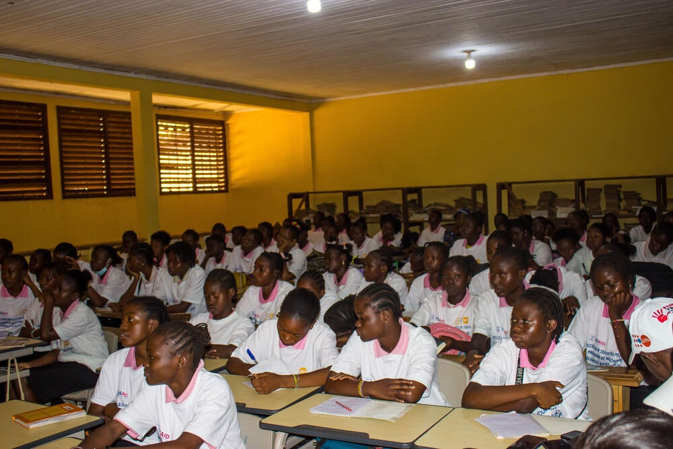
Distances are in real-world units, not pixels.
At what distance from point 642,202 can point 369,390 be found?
23.2ft

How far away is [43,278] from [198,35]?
9.12ft

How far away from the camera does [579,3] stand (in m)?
5.45

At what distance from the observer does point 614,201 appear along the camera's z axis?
27.9ft

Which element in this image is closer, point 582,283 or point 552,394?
point 552,394

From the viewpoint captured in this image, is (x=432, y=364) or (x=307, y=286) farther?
(x=307, y=286)

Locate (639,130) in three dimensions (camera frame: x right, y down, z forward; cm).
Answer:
(432, -134, 873)

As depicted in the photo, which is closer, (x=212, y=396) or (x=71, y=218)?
(x=212, y=396)

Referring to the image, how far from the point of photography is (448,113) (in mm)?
9984

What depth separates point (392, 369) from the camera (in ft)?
9.49

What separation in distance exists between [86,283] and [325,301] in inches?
70.2

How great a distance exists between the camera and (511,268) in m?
3.75

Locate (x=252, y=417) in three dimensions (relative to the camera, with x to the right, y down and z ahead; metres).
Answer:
(-0.39, 0.89, 2.85)

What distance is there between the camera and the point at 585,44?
7258 mm

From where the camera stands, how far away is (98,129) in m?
9.76

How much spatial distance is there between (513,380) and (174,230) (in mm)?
9161

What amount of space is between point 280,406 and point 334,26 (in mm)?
4174

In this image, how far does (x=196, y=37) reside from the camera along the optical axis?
610cm

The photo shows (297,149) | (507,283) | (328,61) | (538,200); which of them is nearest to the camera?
(507,283)

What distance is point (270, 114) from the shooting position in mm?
11508

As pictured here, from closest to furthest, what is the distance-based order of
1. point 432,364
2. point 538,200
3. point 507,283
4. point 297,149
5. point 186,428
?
point 186,428 → point 432,364 → point 507,283 → point 538,200 → point 297,149

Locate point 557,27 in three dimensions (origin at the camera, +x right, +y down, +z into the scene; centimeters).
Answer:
(228, -203, 632)

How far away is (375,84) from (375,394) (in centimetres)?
752
